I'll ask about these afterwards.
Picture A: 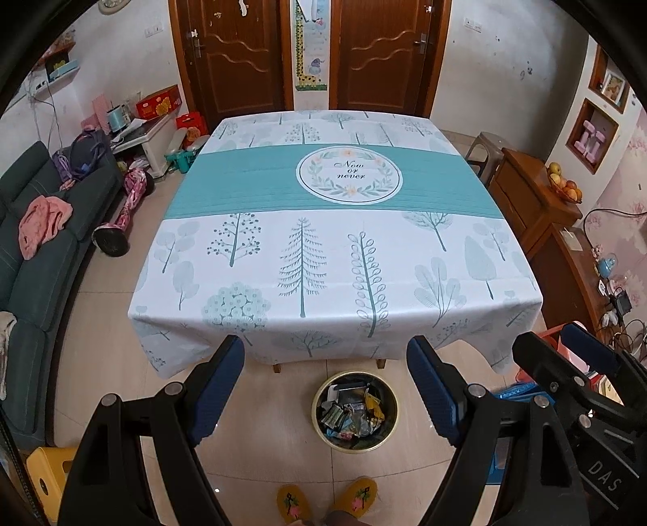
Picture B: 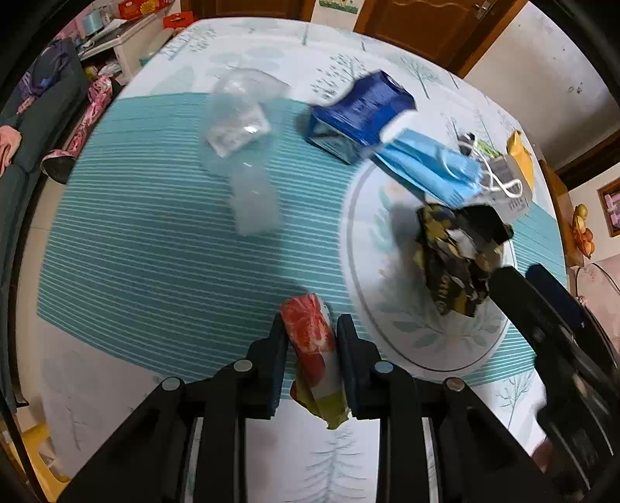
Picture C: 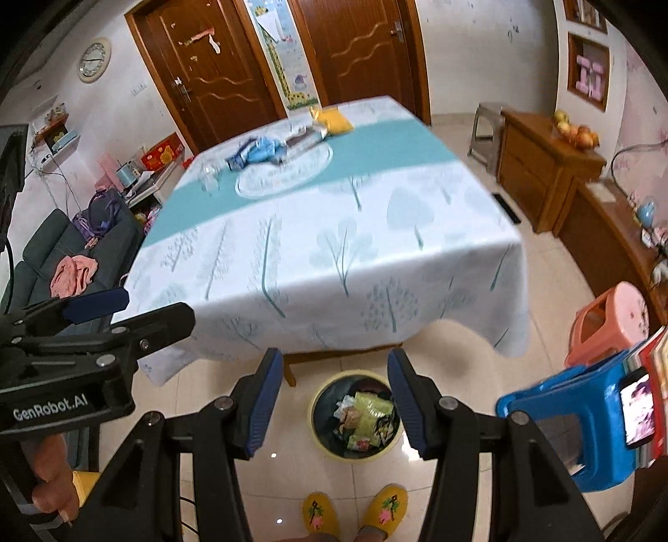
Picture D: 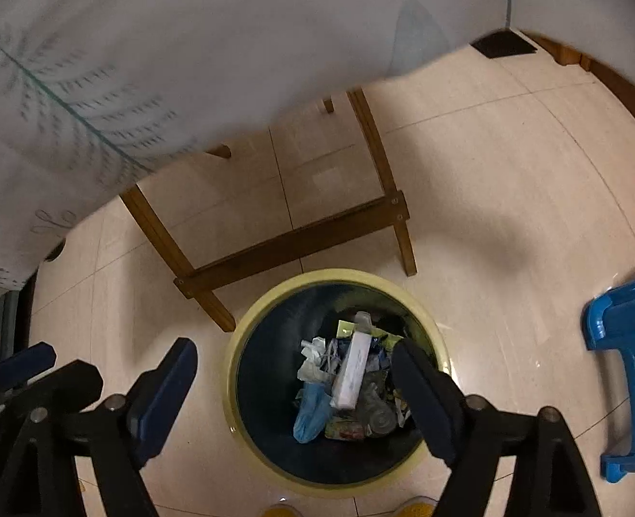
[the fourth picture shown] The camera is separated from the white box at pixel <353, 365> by 35.0 centimetres.
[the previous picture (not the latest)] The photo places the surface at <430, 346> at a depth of 83.6 centimetres.
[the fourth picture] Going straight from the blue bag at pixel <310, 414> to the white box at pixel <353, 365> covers 8.8 centimetres.
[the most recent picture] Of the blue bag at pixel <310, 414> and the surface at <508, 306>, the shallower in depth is the blue bag at pixel <310, 414>.
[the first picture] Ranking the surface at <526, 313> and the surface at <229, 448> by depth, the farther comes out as the surface at <229, 448>.
